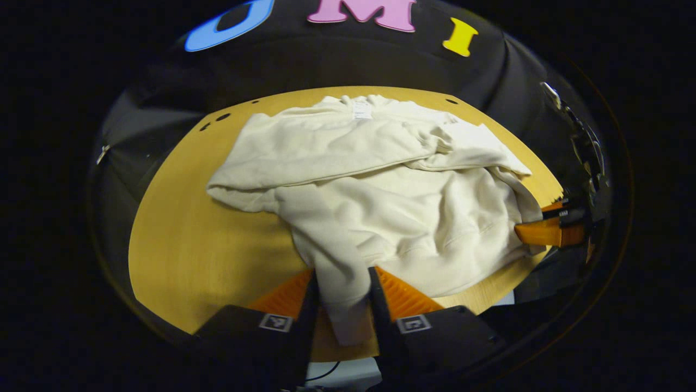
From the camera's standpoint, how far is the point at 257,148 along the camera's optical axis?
232 millimetres

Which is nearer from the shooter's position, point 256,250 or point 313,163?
point 256,250

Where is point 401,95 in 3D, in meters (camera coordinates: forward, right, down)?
(0.473, 0.179, -0.383)

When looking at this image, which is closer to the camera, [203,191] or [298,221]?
[298,221]

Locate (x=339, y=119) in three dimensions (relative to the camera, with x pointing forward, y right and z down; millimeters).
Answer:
(283, -15, -155)

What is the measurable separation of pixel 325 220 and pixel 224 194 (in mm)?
135

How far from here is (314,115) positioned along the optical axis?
30.2cm

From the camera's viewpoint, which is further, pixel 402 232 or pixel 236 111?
pixel 236 111

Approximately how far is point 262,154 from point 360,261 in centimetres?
20.6

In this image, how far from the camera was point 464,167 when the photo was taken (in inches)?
7.00

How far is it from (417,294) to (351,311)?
0.048 metres

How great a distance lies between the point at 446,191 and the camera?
167 millimetres

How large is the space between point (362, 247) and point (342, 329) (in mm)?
76

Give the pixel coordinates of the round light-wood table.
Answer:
(190, 250)

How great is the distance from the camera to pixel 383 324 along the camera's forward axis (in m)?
0.063

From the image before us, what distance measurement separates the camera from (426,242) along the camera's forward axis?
0.425 ft

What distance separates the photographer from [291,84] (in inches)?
18.88

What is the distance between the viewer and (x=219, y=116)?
1.397 ft
